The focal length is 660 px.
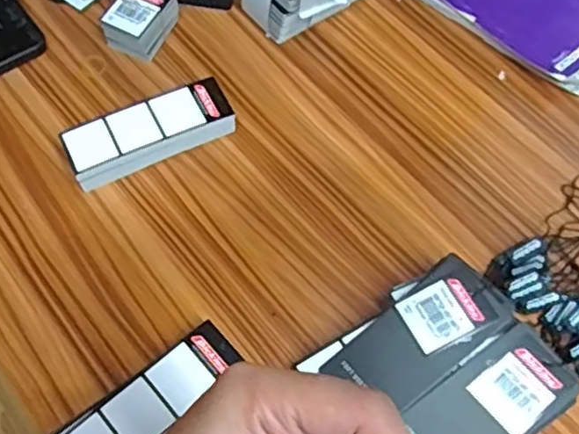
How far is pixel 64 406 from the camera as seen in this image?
0.389m

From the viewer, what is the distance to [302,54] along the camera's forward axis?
1.792 feet

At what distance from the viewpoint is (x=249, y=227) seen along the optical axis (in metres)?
0.466

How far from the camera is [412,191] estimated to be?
19.37 inches

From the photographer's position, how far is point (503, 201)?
494 mm

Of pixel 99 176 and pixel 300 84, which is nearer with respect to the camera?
pixel 99 176

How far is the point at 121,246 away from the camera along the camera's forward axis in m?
0.448

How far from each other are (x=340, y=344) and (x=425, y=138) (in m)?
0.186

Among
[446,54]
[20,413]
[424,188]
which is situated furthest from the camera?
[446,54]

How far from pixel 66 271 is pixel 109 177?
0.074 meters

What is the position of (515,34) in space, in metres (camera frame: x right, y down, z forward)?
(0.232, -0.190, 0.733)

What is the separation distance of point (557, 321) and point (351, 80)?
0.233 m

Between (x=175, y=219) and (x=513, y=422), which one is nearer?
(x=513, y=422)

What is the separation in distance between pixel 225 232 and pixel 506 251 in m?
0.191

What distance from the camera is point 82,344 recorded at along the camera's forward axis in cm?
40.9

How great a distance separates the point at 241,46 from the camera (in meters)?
0.541

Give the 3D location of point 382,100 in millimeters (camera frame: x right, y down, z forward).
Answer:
(70, -91, 532)

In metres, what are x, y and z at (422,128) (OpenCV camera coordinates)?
(0.098, -0.067, 0.521)

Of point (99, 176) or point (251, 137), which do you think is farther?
point (251, 137)

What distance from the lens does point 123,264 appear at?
0.442 metres

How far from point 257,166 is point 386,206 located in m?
0.096

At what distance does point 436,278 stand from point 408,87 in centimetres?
18.4

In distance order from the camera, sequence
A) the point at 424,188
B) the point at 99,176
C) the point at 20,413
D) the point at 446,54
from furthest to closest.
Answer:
the point at 446,54 > the point at 424,188 > the point at 99,176 > the point at 20,413
